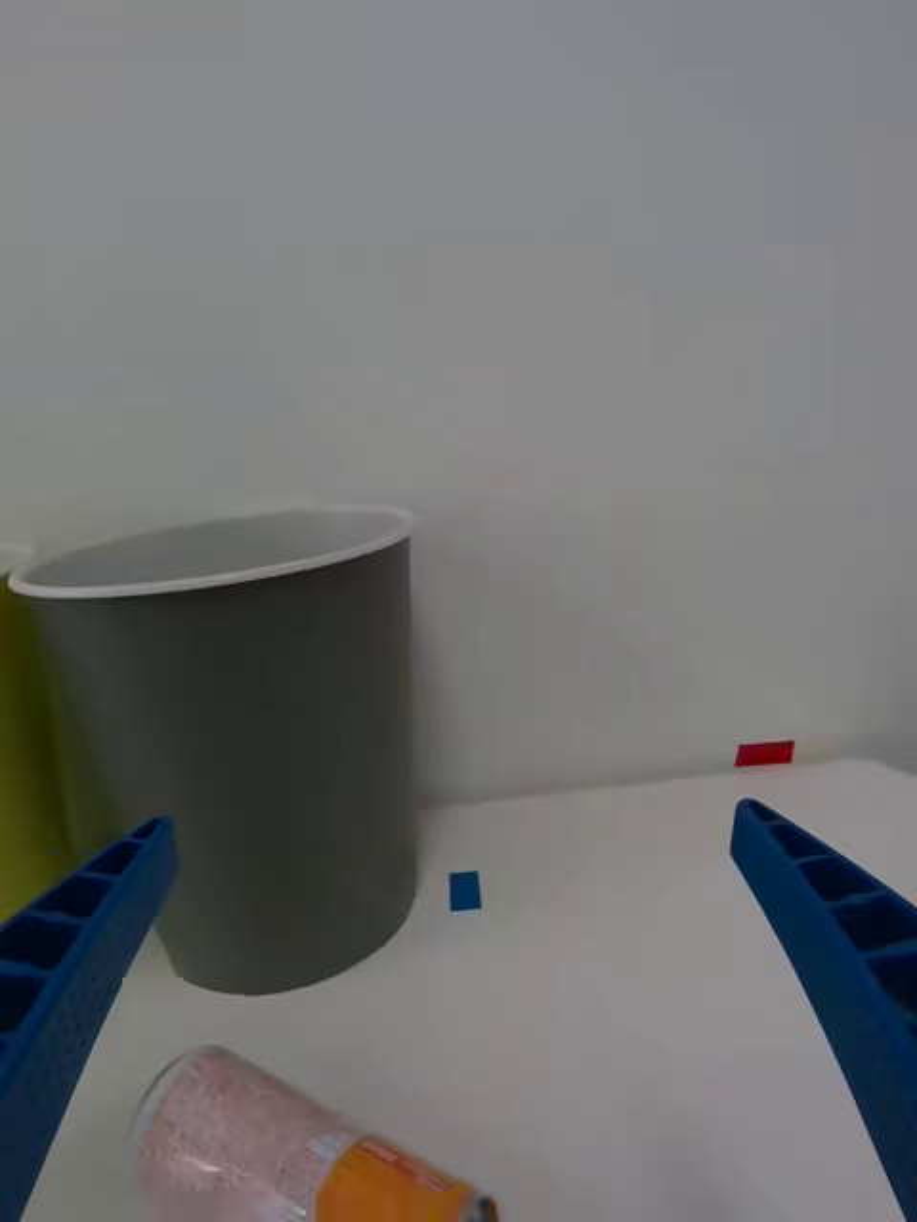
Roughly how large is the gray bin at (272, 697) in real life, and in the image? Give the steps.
True size ≈ 27.4 cm
Opposite edges: (205, 524), (291, 988)
Size in pixels = sqrt((291 - 205)^2 + (988 - 524)^2) = 472 px
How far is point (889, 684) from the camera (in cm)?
56.4
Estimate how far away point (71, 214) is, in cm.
40.9
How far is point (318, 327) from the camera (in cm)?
44.1
